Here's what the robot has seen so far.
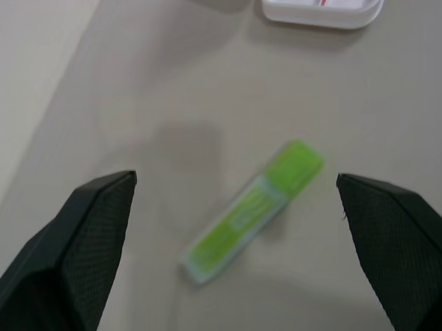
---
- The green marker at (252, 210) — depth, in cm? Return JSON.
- {"value_cm": 19.0}
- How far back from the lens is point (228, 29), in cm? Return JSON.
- {"value_cm": 24.1}
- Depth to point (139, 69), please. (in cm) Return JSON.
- {"value_cm": 26.2}
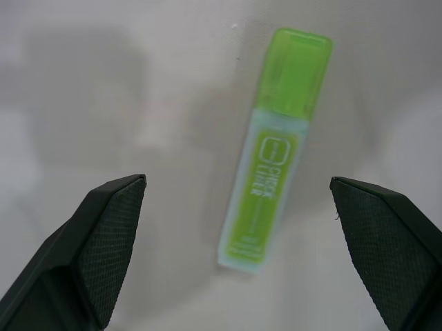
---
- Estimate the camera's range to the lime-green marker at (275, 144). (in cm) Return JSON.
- {"value_cm": 11.9}
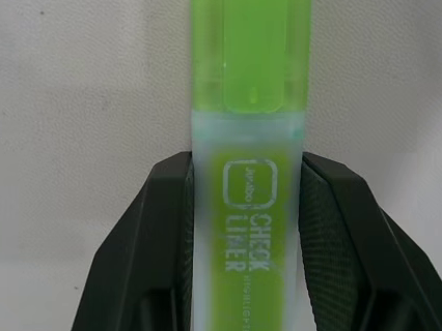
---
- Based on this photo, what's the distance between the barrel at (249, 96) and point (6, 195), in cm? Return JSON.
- {"value_cm": 6.6}
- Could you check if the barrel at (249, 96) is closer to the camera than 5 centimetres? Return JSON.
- {"value": false}
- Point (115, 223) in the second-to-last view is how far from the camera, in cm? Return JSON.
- {"value_cm": 7.5}
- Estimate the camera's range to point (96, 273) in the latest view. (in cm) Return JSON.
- {"value_cm": 6.6}
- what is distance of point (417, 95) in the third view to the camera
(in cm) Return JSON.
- {"value_cm": 9.5}
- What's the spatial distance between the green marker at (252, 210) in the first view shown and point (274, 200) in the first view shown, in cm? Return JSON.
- {"value_cm": 1.6}
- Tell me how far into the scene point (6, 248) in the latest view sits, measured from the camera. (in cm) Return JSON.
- {"value_cm": 10.7}
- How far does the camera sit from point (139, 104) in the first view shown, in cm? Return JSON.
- {"value_cm": 25.0}
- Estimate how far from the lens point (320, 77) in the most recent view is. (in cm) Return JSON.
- {"value_cm": 8.7}
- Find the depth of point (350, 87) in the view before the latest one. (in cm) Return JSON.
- {"value_cm": 11.6}
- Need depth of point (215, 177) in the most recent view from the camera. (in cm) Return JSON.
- {"value_cm": 9.2}
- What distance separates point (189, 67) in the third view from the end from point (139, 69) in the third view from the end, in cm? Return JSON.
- {"value_cm": 5.1}
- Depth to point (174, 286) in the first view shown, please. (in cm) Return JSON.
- {"value_cm": 19.2}
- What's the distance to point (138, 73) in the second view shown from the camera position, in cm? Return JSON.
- {"value_cm": 12.6}
